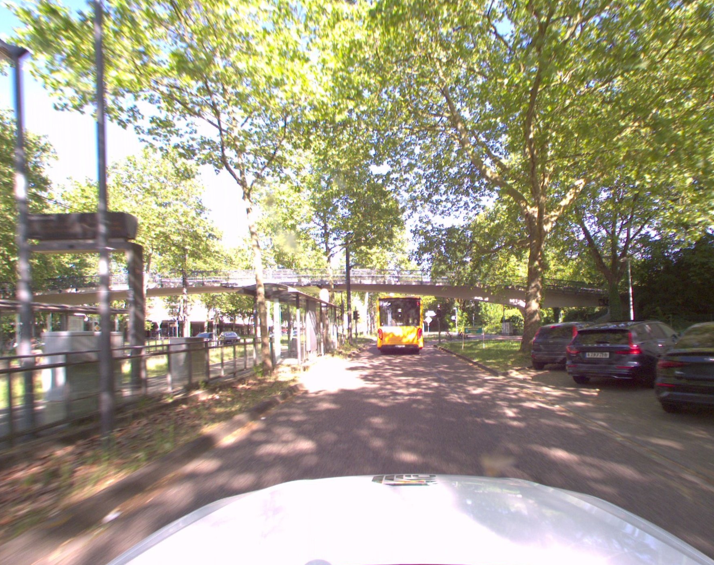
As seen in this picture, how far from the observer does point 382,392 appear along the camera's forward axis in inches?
350

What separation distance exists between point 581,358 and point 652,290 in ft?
103

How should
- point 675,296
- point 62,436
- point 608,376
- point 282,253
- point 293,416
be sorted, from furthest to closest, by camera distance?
point 282,253 → point 675,296 → point 608,376 → point 293,416 → point 62,436

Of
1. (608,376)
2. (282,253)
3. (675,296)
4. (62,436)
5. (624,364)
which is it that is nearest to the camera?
(62,436)

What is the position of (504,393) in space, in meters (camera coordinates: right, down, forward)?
(3.28, 2.41, 8.17)

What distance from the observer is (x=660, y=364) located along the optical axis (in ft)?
17.7

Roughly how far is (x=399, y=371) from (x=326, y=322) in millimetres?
6438

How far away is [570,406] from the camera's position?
646 centimetres

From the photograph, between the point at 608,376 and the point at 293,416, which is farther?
the point at 608,376

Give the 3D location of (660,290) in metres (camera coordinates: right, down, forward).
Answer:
(26.05, 0.57, 31.16)

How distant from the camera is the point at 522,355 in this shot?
46.4ft

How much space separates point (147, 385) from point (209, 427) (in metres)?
1.63

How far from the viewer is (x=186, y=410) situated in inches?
257

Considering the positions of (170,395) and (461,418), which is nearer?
(461,418)

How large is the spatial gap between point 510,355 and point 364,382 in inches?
277

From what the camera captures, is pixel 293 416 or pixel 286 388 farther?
pixel 286 388

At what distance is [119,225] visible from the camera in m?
7.22

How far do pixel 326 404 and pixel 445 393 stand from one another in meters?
2.66

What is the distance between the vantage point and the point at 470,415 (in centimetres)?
631

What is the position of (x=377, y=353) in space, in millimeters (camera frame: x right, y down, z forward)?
(1237, 4070, 22356)

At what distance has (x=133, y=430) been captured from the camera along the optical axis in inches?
215

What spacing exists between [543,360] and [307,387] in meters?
7.33

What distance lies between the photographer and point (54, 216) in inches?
289
